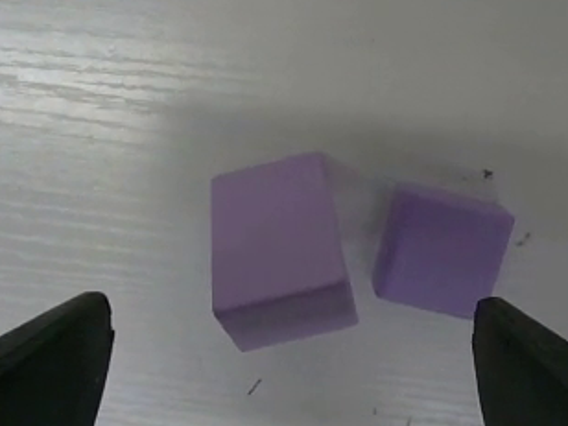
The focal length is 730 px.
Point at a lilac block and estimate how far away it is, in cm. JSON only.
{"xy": [277, 264], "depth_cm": 16.4}
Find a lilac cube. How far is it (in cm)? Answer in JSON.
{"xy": [445, 240], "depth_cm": 18.9}
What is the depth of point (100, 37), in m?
0.19
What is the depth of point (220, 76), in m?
0.19
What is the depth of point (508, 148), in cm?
19.6
